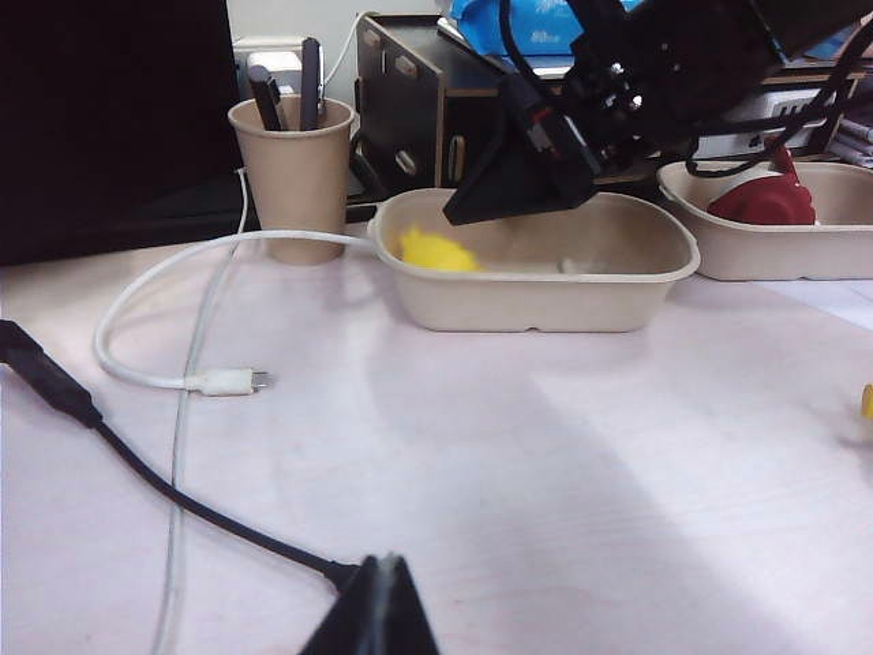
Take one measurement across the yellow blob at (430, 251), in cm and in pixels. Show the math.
True span ≈ 5.6 cm
Opposite edges: (401, 242), (479, 266)
Span in the image = √((479 - 401)² + (266 - 242)²) = 82 px
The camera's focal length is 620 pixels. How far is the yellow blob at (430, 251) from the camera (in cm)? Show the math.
Distance = focal length × true span / span in the image = 620 × 5.6 / 82 = 42.3 cm
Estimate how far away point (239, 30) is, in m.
0.497
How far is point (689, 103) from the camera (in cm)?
25.3
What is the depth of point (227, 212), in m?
0.439
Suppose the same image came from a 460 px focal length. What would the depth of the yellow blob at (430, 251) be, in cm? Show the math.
Distance = focal length × true span / span in the image = 460 × 5.6 / 82 = 31.4 cm
